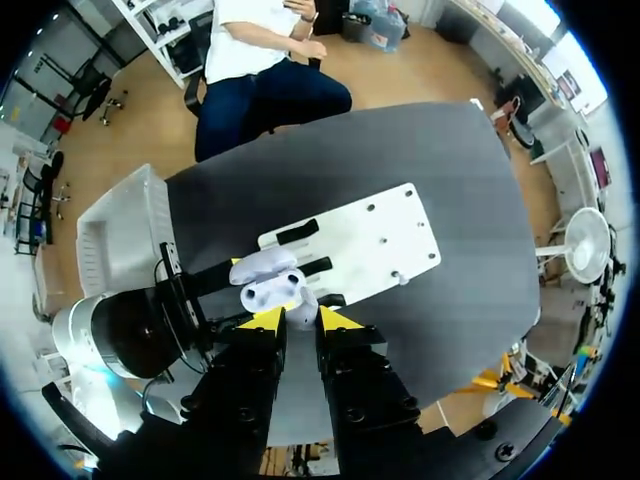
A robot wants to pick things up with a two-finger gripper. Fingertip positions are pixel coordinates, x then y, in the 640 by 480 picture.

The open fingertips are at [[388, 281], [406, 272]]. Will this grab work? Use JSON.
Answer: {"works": true}

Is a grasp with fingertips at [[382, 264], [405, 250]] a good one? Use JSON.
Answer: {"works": false, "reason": "misses"}

